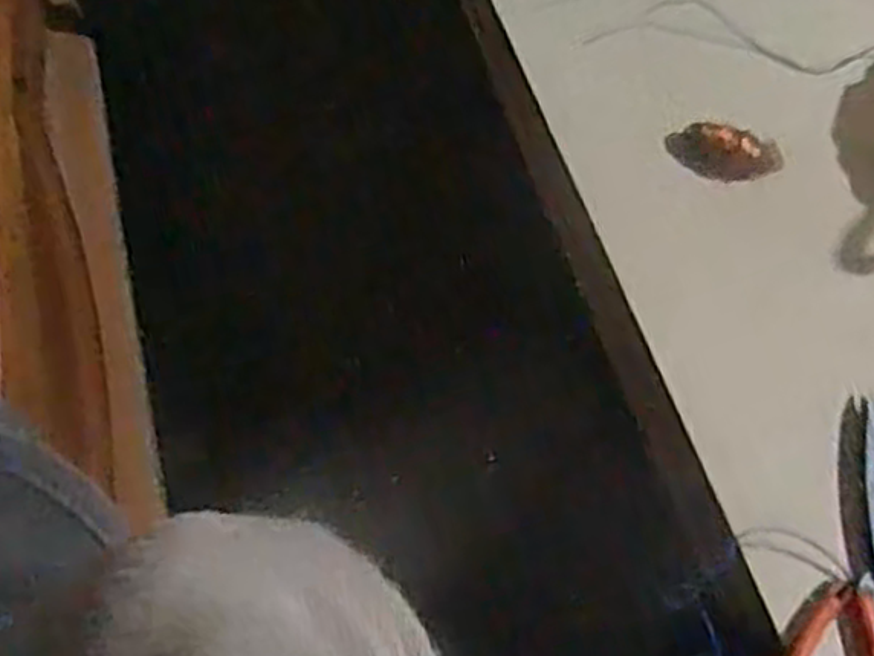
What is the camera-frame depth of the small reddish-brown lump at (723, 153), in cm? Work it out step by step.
Opposite edges: (665, 141), (782, 163)
Actual size parallel to the image plane ≈ 7.4 cm
Apparent size = √((782 − 665)² + (163 − 141)²) = 119 px
Focal length ≈ 1060 px
Distance from the camera = focal length × actual size / apparent size = 1060 × 7.4 / 119 = 65.9 cm
